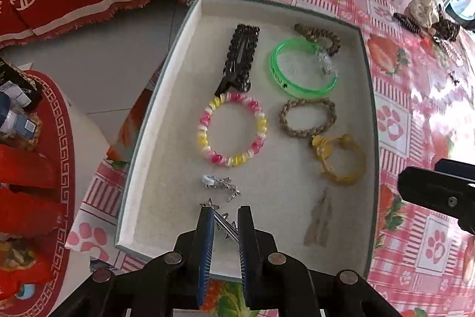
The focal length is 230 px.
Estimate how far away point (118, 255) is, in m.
0.183
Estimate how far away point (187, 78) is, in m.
0.234
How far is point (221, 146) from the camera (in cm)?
21.0
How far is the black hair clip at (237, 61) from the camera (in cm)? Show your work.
True size ≈ 2.7 cm
Edges: (226, 58), (251, 66)
Size in pixels = √((251 − 226)² + (66 − 58)²) = 26 px
Distance = focal length × true size / size in pixels = 230 × 2.7 / 26 = 23.9 cm
